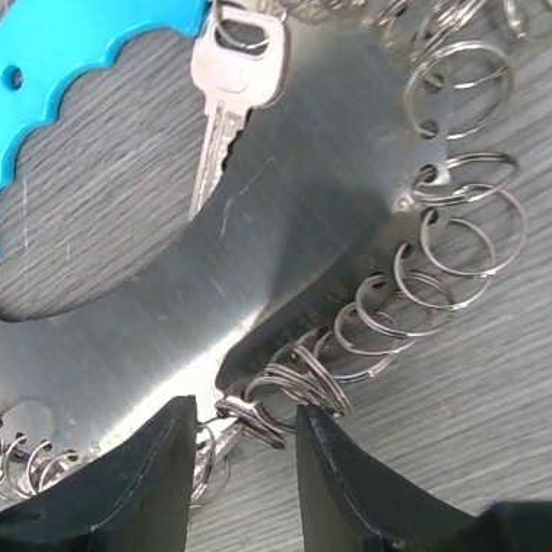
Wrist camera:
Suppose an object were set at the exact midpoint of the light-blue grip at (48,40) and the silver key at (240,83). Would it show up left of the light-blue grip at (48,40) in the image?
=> no
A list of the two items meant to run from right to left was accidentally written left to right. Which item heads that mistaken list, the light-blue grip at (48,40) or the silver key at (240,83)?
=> the light-blue grip
